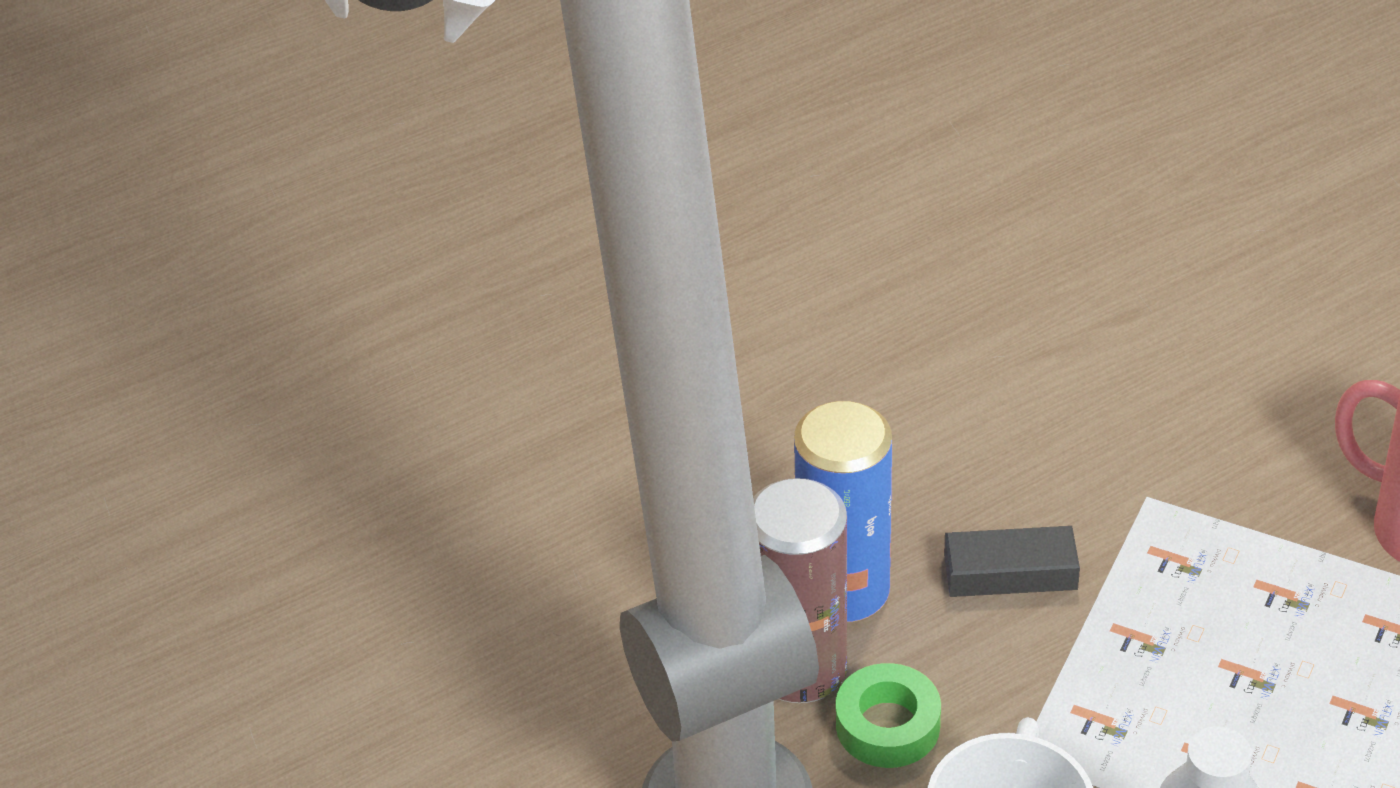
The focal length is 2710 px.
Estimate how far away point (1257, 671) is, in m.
1.507
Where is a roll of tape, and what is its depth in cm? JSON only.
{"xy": [882, 739], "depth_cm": 146.1}
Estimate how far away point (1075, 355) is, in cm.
168.7
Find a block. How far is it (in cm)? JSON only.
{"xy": [1011, 561], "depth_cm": 154.2}
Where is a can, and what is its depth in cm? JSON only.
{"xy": [862, 482], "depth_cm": 145.7}
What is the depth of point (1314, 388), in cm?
165.8
